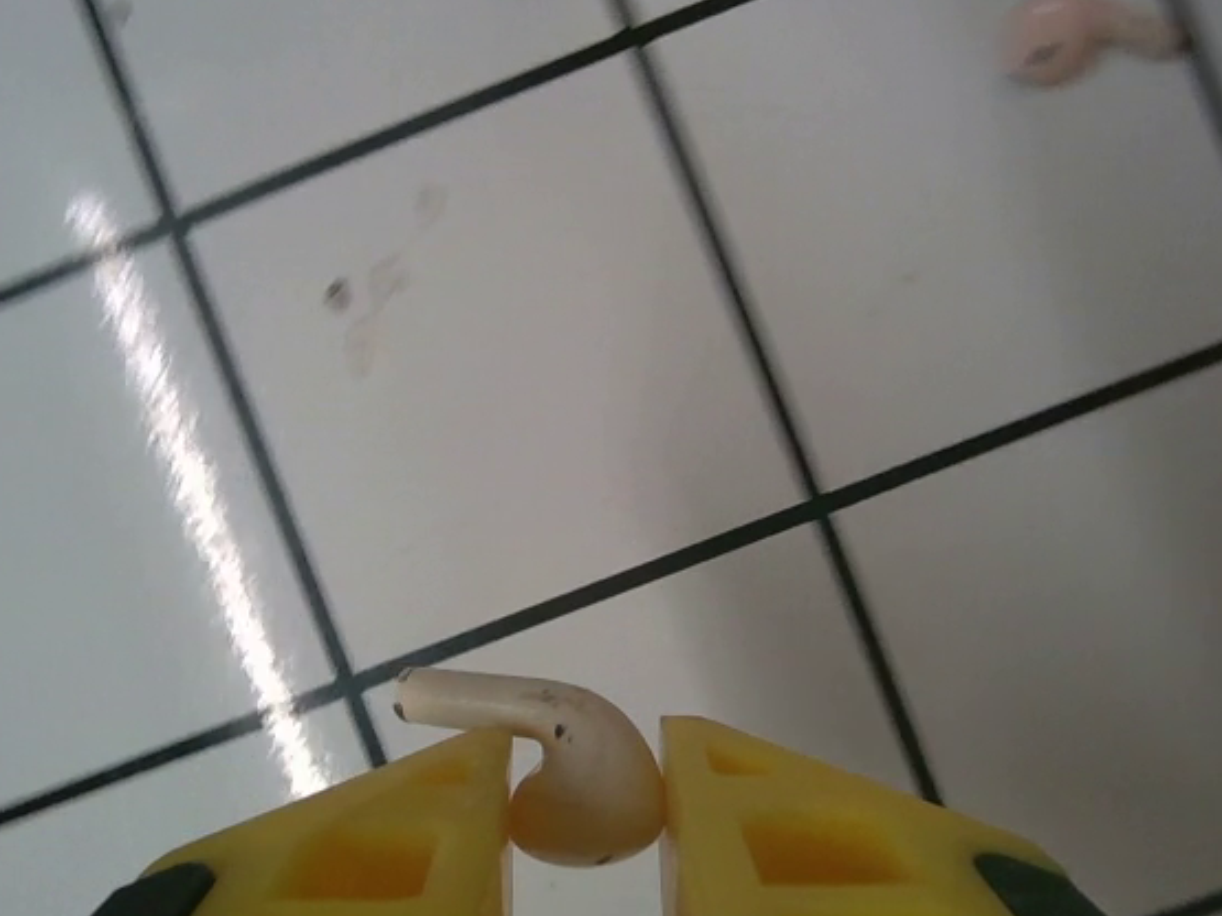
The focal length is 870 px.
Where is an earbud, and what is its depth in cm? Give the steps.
Location: (1062, 29)
Opposite edges: (1004, 48), (1154, 13)
Span in the image = √((1154 - 1004)² + (48 - 13)²) = 154 px
Actual span ≈ 2.9 cm
Depth = focal length · actual span / span in the image = 870 · 2.9 / 154 = 16.4 cm
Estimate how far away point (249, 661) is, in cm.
17.5
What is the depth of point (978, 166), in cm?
16.9
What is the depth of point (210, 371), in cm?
17.5
